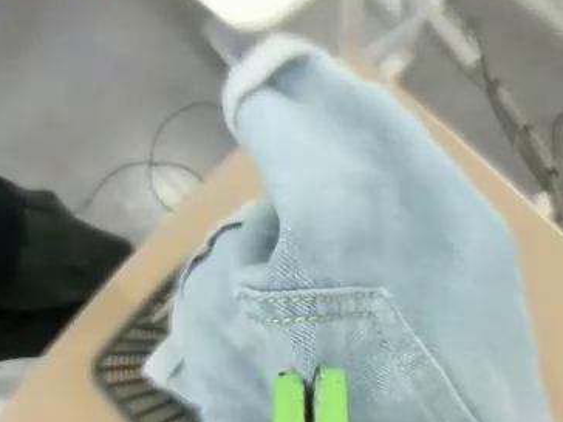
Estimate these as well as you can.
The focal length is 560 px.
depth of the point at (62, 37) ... 6 feet.
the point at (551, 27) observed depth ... 5 feet.
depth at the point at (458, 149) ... 2 feet.
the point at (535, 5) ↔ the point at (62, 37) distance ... 5 feet.
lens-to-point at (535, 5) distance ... 5 feet.
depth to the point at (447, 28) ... 5 feet.
